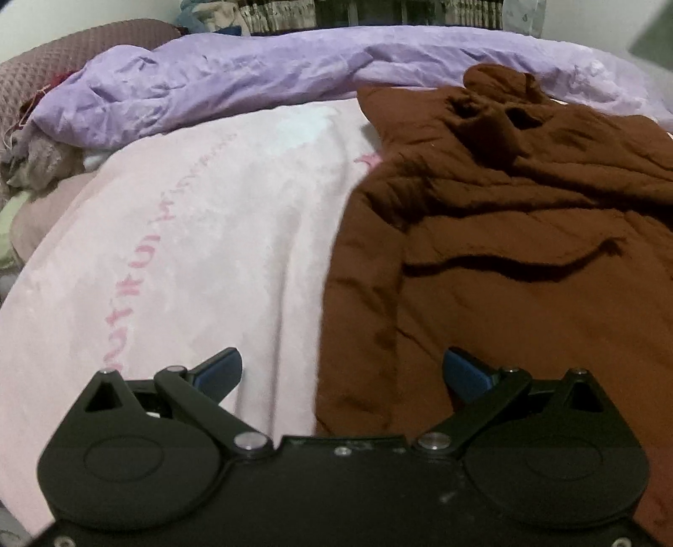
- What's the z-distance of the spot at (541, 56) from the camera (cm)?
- Looks like 47.4 centimeters.
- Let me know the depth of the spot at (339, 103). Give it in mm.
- 429 millimeters or so.
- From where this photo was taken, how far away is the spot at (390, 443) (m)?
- The spot at (390, 443) sits about 0.059 meters away.
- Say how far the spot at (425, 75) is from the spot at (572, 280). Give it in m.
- The distance is about 0.471 meters.
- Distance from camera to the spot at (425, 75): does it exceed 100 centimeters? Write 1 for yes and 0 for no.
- 0
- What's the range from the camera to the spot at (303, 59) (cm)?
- Its depth is about 48.8 centimeters.
